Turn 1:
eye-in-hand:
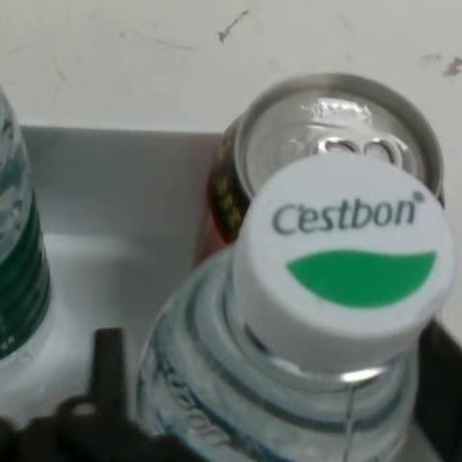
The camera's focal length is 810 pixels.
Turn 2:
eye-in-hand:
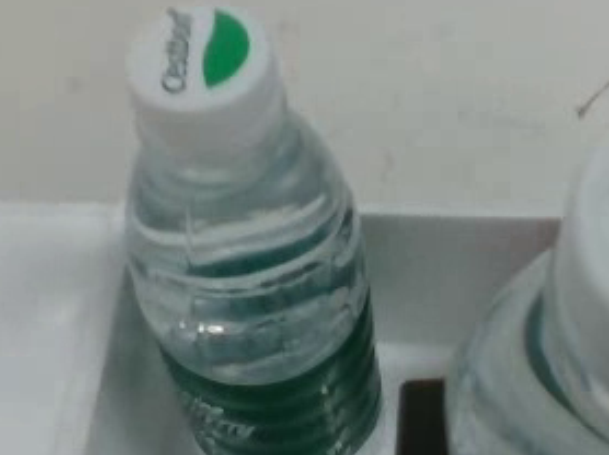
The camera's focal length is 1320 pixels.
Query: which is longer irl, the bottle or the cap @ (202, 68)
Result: The bottle
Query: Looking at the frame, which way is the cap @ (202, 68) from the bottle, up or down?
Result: Up
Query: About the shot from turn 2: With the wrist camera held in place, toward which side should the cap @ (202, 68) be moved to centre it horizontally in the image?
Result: Right
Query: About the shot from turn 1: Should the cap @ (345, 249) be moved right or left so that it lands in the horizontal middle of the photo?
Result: Left
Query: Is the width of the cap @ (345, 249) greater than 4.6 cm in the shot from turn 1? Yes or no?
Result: No
